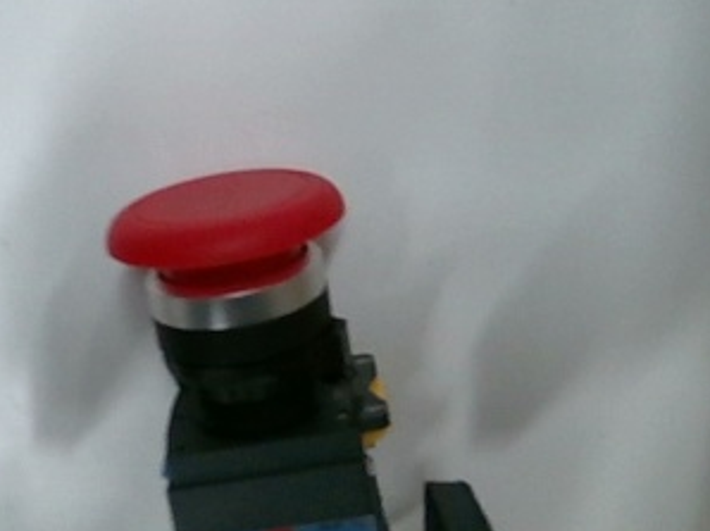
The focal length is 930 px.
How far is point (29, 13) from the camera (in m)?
0.251
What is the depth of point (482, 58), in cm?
24.0
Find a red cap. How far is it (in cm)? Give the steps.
Pixel: (225, 232)
Edges: (111, 251), (343, 213)
Apparent size = sqrt((343 - 111)^2 + (251 - 213)^2) = 235 px
Real size ≈ 5.7 cm
Distance = focal length * real size / apparent size = 930 * 5.7 / 235 = 22.6 cm
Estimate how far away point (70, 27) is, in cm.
25.1
